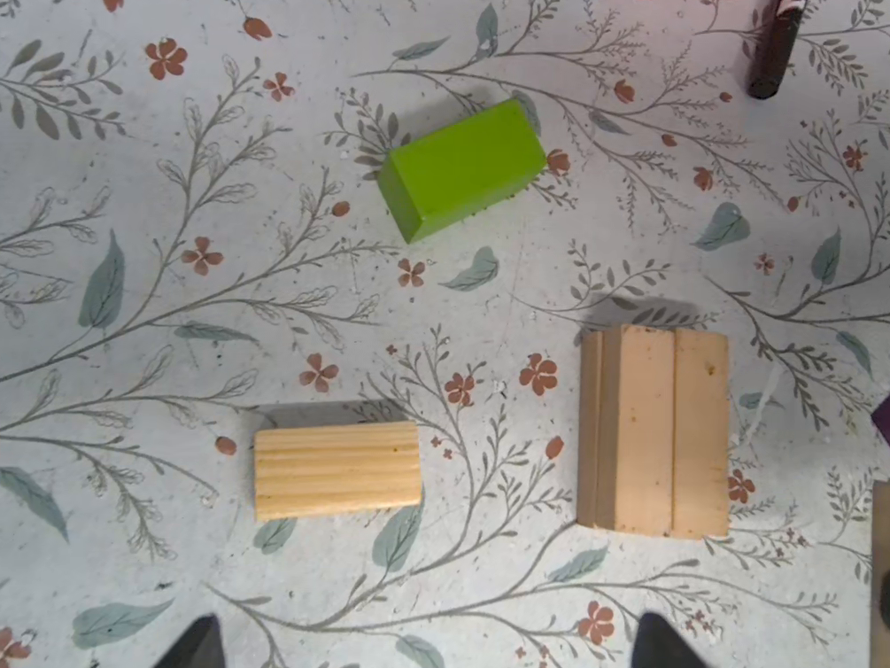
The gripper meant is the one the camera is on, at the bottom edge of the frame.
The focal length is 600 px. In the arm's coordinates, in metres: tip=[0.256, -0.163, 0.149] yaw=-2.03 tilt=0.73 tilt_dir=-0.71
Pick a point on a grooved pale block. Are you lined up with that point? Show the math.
Grooved pale block: at (336, 469)
Going straight down, the gripper lands at: (338, 544)
Gap right in the image ~ -0.003 m
Gap up in the image ~ 0.026 m
Image right, in the arm's axes = (cos(yaw), sin(yaw)) = (cos(-2.03), sin(-2.03)) = (-0.443, -0.896)
Image up, in the arm's axes = (-sin(yaw), cos(yaw)) = (0.896, -0.443)
Move = gap right * image right + gap up * image up = -0.003 * (-0.443, -0.896) + 0.026 * (0.896, -0.443) = (0.025, -0.009) m
Target = tip + move = (0.256, -0.163) + (0.025, -0.009) = (0.281, -0.172) m
Distance to move = sqrt(0.025**2 + (-0.009)**2) = 0.027 m
Lined up (within 0.02 m)? 0.027 >= 0.02, so no
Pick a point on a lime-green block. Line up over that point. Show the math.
Lime-green block: at (462, 168)
Going straight down, the gripper lands at: (338, 544)
Gap right in the image ~ 0.041 m
Gap up in the image ~ 0.133 m
Image right, in the arm's axes = (cos(yaw), sin(yaw)) = (cos(-2.03), sin(-2.03)) = (-0.443, -0.896)
Image up, in the arm's axes = (-sin(yaw), cos(yaw)) = (0.896, -0.443)
Move = gap right * image right + gap up * image up = 0.041 * (-0.443, -0.896) + 0.133 * (0.896, -0.443) = (0.101, -0.096) m
Target = tip + move = (0.256, -0.163) + (0.101, -0.096) = (0.357, -0.259) m
Distance to move = sqrt(0.101**2 + (-0.096)**2) = 0.139 m
Lined up before moving (within 0.02 m)? 0.139 >= 0.02, so no
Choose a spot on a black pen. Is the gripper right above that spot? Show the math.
Black pen: at (781, 27)
Going straight down, the gripper lands at: (338, 544)
Gap right in the image ~ 0.217 m
Gap up in the image ~ 0.231 m
Image right, in the arm's axes = (cos(yaw), sin(yaw)) = (cos(-2.03), sin(-2.03)) = (-0.443, -0.896)
Image up, in the arm's axes = (-sin(yaw), cos(yaw)) = (0.896, -0.443)
Move = gap right * image right + gap up * image up = 0.217 * (-0.443, -0.896) + 0.231 * (0.896, -0.443) = (0.111, -0.297) m
Target = tip + move = (0.256, -0.163) + (0.111, -0.297) = (0.367, -0.460) m
Distance to move = sqrt(0.111**2 + (-0.297)**2) = 0.317 m
Lined up (within 0.02 m)? 0.317 >= 0.02, so no
